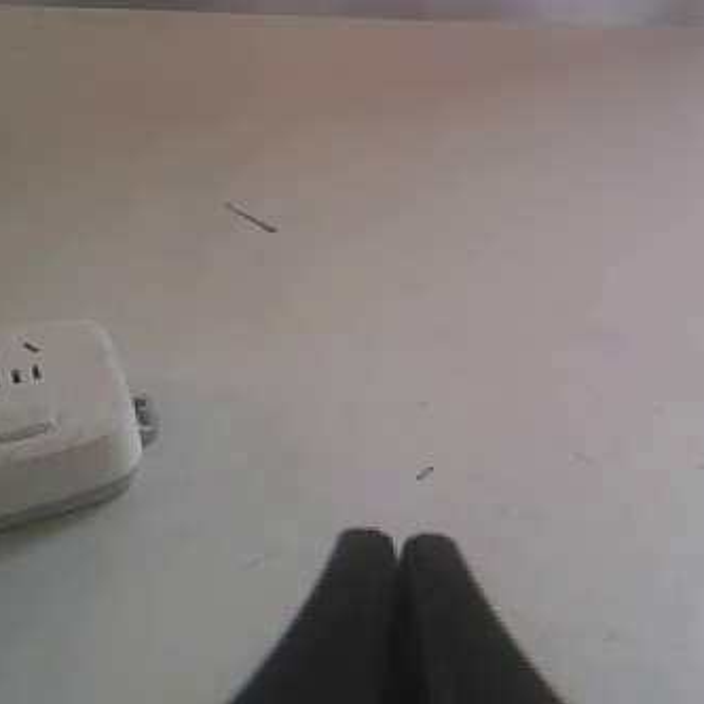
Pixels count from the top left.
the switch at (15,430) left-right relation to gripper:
left
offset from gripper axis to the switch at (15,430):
10.7 cm left, 6.4 cm down
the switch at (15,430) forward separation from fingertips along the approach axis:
17.1 cm
